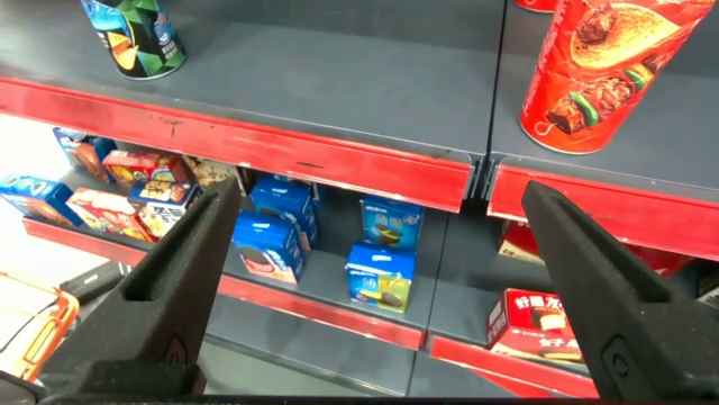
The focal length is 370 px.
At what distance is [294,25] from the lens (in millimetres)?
393

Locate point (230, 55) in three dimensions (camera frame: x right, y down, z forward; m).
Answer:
(-0.126, -0.142, 0.363)

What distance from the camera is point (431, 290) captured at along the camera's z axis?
65.5 centimetres

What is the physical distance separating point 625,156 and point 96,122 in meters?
0.45

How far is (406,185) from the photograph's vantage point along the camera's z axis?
0.950ft

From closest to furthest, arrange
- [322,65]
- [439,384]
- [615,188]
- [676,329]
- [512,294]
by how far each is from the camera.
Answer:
[676,329] → [615,188] → [322,65] → [512,294] → [439,384]

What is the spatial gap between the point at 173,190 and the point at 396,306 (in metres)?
0.41

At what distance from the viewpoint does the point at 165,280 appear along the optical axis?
8.4cm

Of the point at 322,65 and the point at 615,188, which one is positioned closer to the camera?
the point at 615,188

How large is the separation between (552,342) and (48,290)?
5.285ft

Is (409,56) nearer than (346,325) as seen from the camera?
Yes

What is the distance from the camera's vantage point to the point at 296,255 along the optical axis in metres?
0.61

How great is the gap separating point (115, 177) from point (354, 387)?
0.74 metres

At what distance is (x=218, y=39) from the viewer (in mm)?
381

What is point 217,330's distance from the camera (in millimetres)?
1027

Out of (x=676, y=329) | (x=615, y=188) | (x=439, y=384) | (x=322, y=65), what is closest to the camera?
(x=676, y=329)

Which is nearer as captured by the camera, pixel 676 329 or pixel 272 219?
pixel 676 329

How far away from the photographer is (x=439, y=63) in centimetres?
34.2

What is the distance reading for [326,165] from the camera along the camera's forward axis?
299 millimetres

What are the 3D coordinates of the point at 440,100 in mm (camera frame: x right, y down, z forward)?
(69, -84, 310)

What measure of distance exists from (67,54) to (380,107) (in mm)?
323

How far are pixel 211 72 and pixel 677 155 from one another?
390 mm

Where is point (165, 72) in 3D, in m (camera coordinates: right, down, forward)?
(-0.182, -0.120, 0.346)
